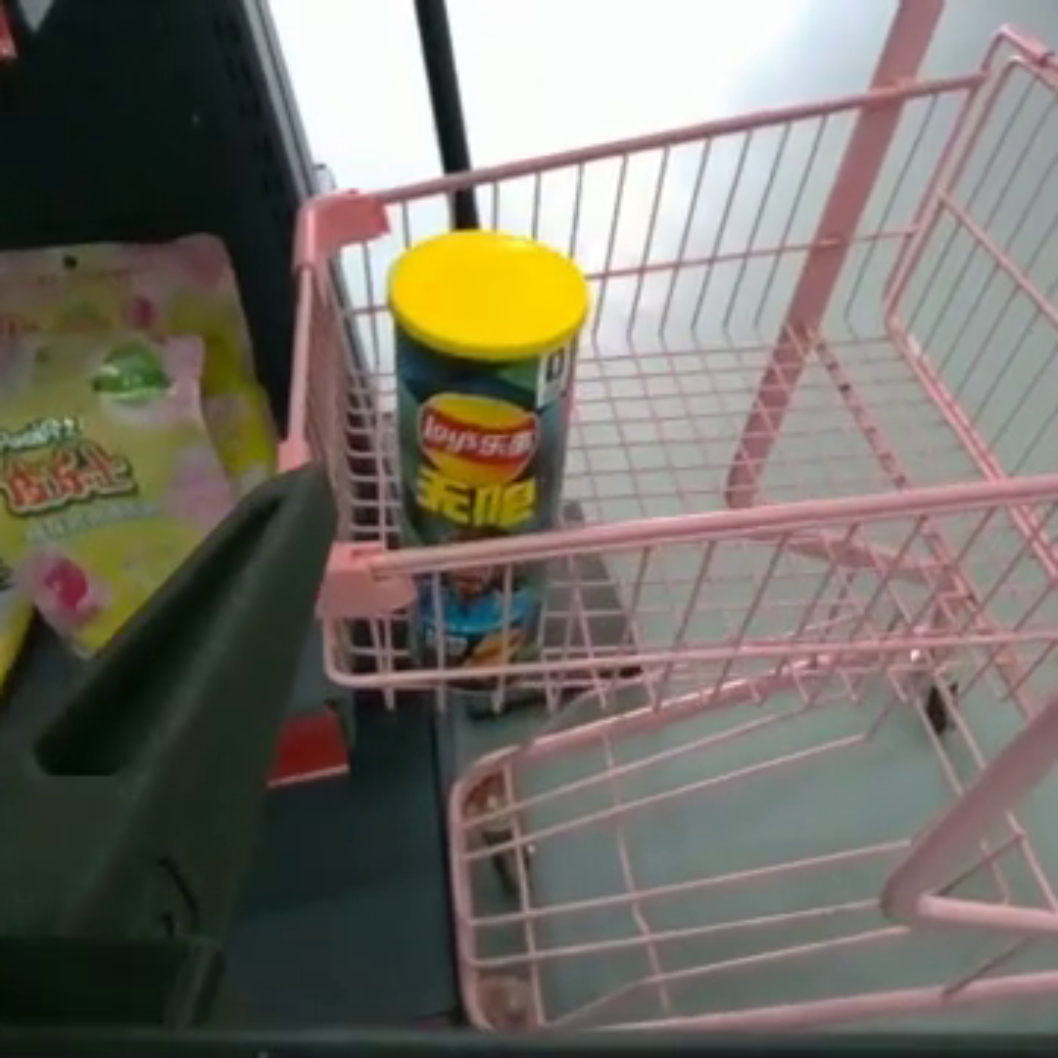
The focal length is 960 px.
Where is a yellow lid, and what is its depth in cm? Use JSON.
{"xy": [489, 295], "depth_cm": 32.3}
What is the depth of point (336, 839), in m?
0.94
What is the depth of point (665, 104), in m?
2.42
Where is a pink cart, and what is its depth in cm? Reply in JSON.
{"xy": [677, 868], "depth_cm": 99.5}
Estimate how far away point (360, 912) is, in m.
0.90
